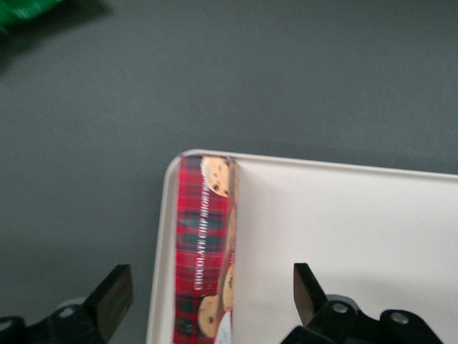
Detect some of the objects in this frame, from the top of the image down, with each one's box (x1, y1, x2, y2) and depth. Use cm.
white tray: [147, 150, 458, 344], 27.4 cm
red plaid cookie box: [173, 156, 239, 344], 19.5 cm

